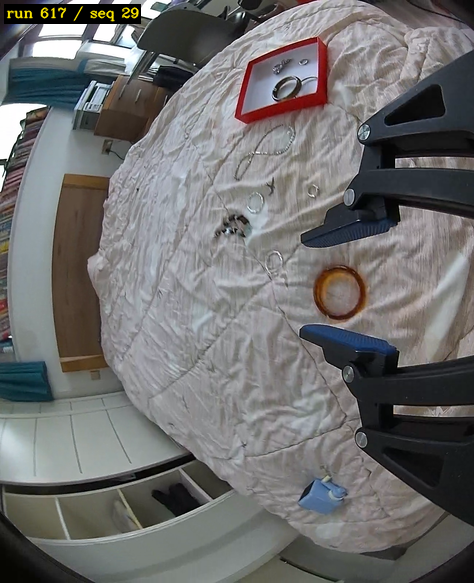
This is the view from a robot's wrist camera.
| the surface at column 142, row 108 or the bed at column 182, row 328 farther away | The surface at column 142, row 108. |
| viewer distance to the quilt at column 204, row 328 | 520 mm. |
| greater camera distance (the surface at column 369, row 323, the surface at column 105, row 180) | The surface at column 105, row 180. |
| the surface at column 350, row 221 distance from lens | 76 mm. |
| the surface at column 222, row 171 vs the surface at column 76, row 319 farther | The surface at column 76, row 319. |
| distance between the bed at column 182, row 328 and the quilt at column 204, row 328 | 105 mm. |
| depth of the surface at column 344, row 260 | 292 mm. |
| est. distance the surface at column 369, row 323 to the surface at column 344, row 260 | 93 mm. |
